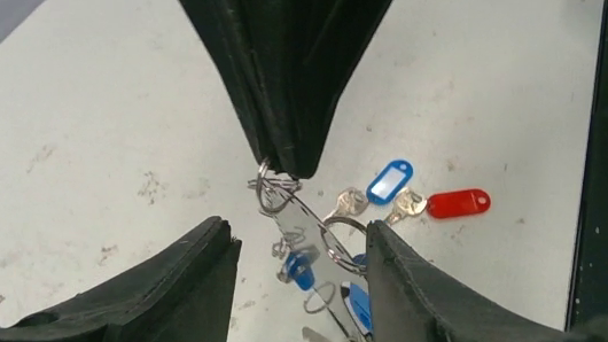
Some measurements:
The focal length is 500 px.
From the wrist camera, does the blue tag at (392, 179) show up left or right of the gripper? I'm going with right.
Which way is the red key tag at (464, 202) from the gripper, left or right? Should be right.
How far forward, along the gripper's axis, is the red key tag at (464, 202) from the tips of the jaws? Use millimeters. The red key tag at (464, 202): 143 mm.
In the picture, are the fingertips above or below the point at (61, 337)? The fingertips appear above the point at (61, 337) in the picture.
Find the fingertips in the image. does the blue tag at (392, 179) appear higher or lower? In the image, the blue tag at (392, 179) appears higher than the fingertips.
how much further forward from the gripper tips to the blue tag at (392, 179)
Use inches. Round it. Still 7 in.
